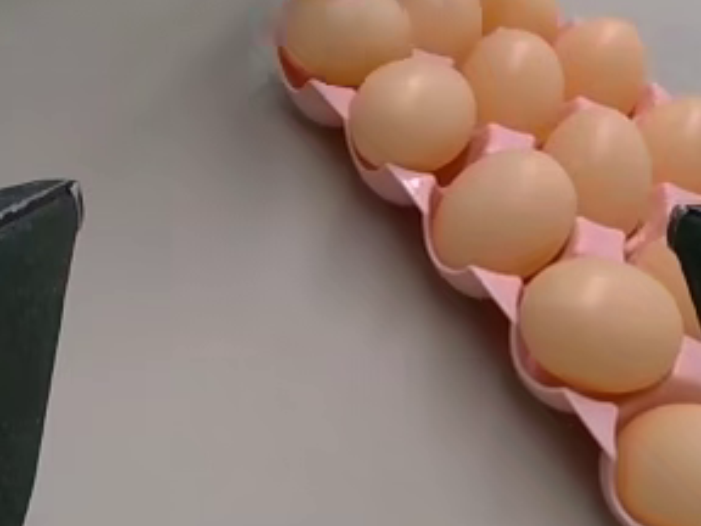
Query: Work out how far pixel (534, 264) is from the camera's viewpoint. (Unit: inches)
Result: 11.8in.
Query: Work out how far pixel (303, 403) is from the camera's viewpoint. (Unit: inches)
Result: 11.2in.
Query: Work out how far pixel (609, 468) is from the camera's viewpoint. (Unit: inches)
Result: 10.9in.
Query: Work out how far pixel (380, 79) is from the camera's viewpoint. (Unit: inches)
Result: 12.5in.
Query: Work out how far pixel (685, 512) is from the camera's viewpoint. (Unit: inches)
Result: 10.3in.
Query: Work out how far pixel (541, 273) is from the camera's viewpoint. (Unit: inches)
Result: 11.3in.
